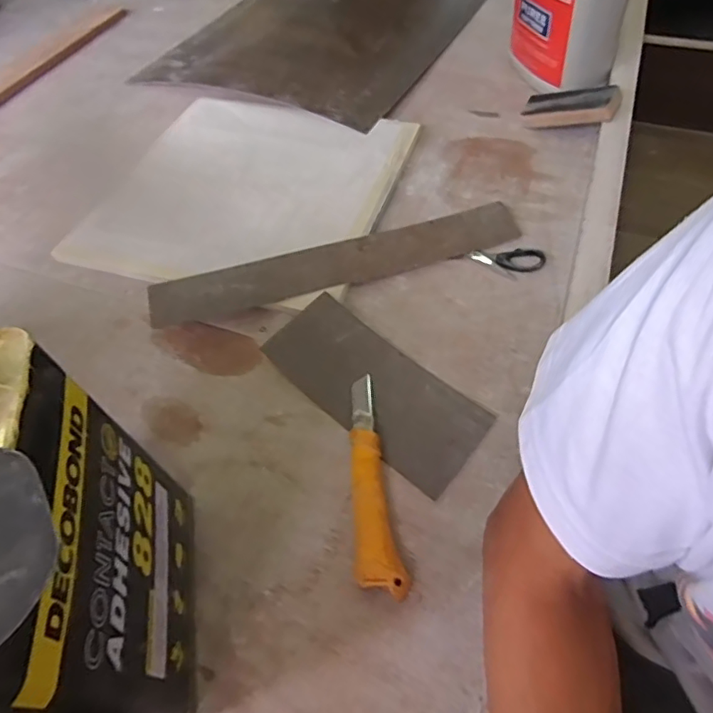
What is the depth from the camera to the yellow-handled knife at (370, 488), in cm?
45.5
